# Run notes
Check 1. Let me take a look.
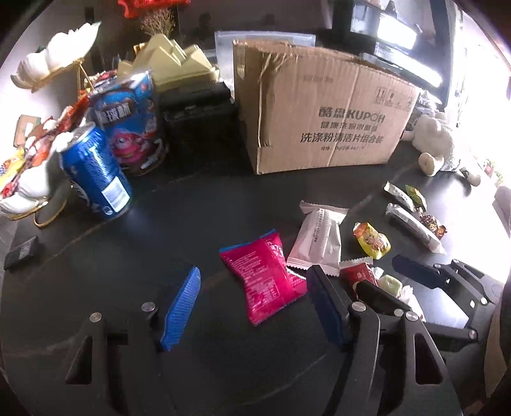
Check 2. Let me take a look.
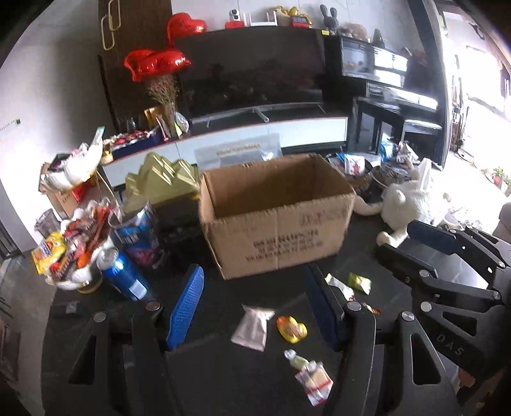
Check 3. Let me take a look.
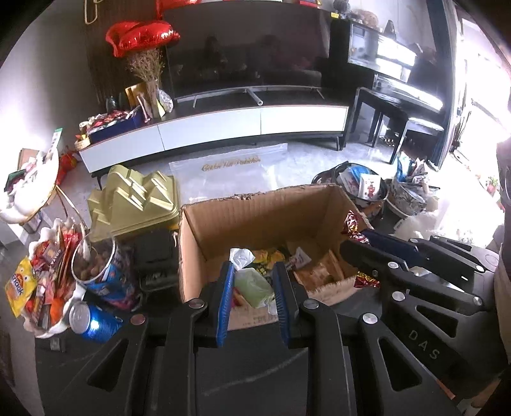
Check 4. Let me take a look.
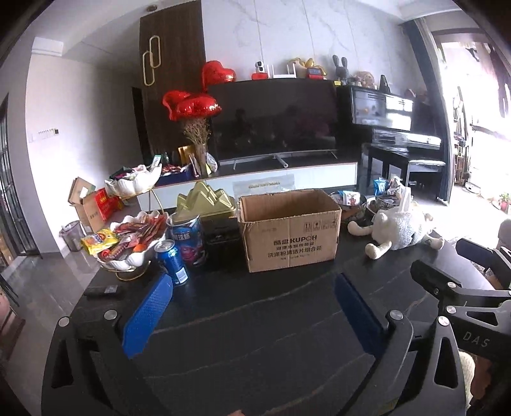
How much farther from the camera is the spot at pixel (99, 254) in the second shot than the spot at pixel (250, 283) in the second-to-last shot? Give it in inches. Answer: 6 inches.
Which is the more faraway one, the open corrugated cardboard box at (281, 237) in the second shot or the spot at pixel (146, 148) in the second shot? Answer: The spot at pixel (146, 148) in the second shot.
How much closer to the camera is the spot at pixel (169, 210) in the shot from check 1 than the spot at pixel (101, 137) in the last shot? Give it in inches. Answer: 72 inches.
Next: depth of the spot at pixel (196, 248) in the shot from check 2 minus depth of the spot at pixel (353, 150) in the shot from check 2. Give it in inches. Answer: -50 inches.
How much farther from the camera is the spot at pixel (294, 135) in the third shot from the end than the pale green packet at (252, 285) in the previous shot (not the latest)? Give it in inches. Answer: 48 inches.
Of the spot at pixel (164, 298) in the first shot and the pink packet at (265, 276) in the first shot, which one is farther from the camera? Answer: The pink packet at (265, 276) in the first shot.
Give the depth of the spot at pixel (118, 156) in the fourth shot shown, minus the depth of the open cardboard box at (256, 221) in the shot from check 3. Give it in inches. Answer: 87 inches.
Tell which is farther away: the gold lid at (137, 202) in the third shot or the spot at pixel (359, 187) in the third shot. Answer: The spot at pixel (359, 187) in the third shot.
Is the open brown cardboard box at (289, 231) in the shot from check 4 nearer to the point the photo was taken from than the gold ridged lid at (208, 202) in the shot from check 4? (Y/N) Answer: Y.
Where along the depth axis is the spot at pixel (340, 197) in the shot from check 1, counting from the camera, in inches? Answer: 9 inches.
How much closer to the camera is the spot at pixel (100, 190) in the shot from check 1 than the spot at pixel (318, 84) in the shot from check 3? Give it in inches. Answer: 43 inches.
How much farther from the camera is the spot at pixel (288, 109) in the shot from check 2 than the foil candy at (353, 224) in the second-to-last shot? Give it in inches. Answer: 53 inches.
